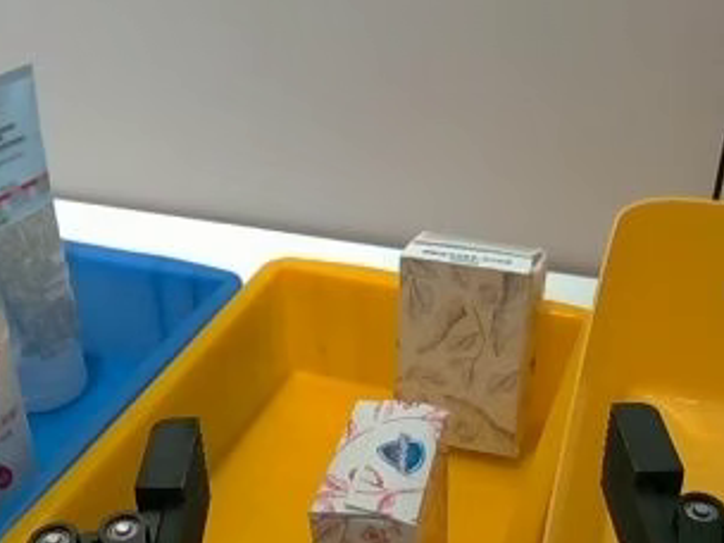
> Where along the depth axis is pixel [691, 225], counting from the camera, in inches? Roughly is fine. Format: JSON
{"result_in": 17}
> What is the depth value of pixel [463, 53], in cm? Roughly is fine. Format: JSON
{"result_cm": 54}
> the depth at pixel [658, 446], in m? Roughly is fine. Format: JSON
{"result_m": 0.17}
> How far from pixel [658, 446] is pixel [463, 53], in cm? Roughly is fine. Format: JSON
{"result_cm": 40}
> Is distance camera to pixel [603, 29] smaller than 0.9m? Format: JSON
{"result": true}
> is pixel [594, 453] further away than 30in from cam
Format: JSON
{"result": false}
